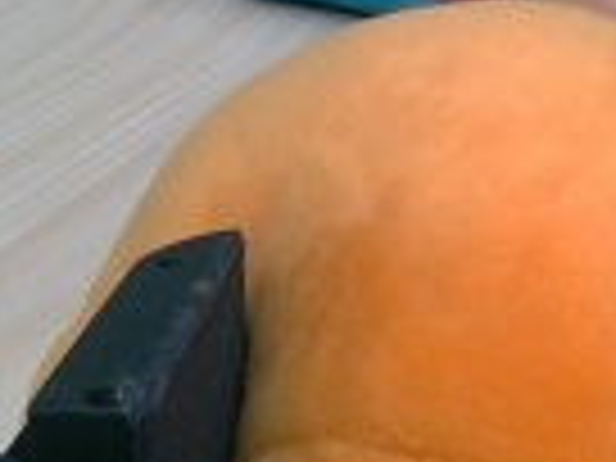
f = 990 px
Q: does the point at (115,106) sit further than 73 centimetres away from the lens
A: No
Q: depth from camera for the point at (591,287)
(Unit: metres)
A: 0.082 metres
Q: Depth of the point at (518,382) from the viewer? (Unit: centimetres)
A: 7.8 centimetres
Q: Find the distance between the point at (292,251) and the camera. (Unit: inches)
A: 3.6 inches
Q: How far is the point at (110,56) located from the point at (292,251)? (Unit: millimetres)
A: 246 millimetres
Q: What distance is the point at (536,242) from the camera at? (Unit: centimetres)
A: 8.4 centimetres
